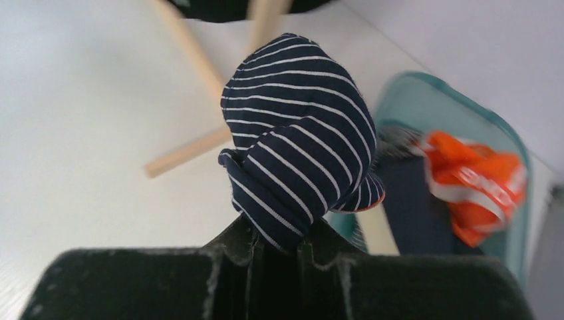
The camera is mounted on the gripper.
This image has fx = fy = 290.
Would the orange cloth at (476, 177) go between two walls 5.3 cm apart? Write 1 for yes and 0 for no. 0
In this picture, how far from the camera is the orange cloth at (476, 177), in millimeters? Maybe 366 mm.
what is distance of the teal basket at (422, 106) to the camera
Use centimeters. Close to 46 cm.
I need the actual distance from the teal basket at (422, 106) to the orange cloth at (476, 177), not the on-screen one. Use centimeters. I get 15 cm.
